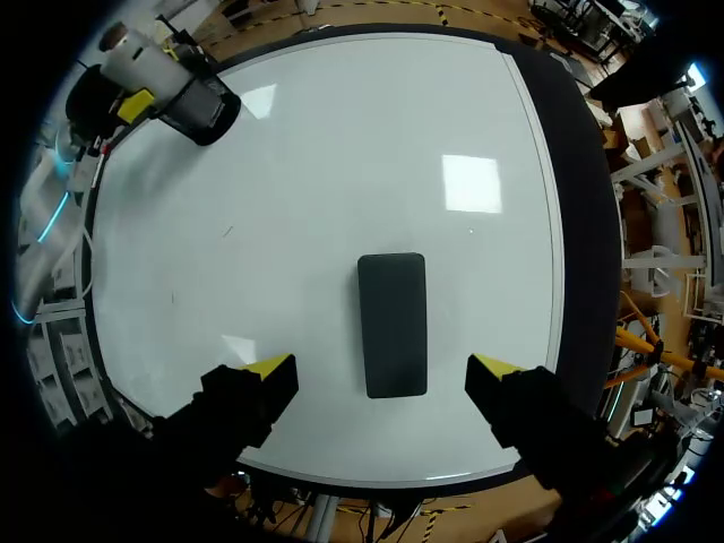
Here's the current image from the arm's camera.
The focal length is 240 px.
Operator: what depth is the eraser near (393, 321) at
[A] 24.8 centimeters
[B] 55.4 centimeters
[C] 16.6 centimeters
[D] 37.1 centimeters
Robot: C
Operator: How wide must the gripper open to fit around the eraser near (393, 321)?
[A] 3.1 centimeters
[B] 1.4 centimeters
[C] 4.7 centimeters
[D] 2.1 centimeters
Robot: C
